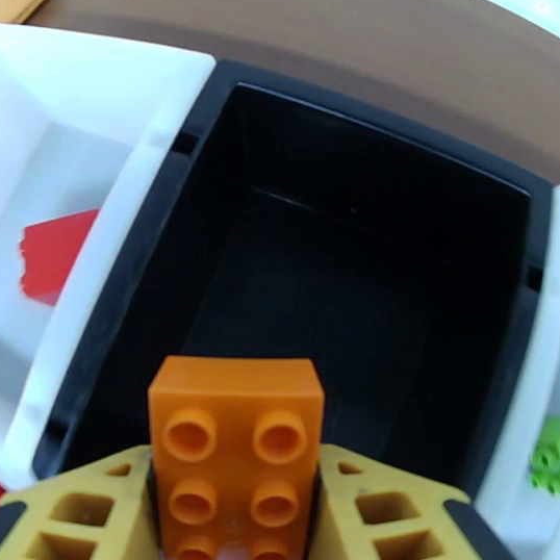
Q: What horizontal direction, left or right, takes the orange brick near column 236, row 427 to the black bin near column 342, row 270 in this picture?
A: right
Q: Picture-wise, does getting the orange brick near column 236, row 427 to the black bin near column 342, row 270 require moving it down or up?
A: up
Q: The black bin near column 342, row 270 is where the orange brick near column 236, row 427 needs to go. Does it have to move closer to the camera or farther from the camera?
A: farther
